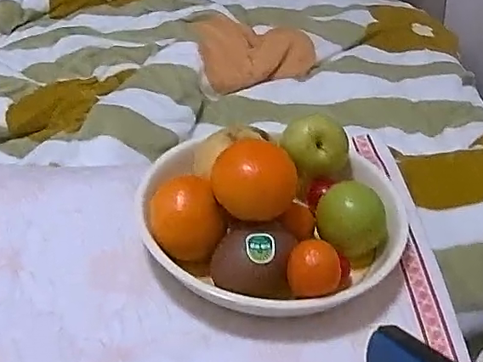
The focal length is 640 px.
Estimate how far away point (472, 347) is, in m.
0.64
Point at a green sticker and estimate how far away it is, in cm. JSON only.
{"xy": [262, 246], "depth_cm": 40.5}
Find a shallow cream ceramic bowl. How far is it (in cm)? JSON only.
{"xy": [387, 255], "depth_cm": 42.4}
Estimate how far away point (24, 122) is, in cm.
92.6
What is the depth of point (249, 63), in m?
1.04
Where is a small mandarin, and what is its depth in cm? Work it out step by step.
Location: (315, 268)
Opposite edges: (307, 239), (321, 297)
Apparent span = sqrt((321 - 307)^2 + (297 - 239)^2) = 60 px
Physical span: about 3.8 cm
Depth = focal length * physical span / apparent span = 640 * 3.8 / 60 = 40.5 cm
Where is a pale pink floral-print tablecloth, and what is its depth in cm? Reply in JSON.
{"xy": [68, 289], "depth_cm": 44.0}
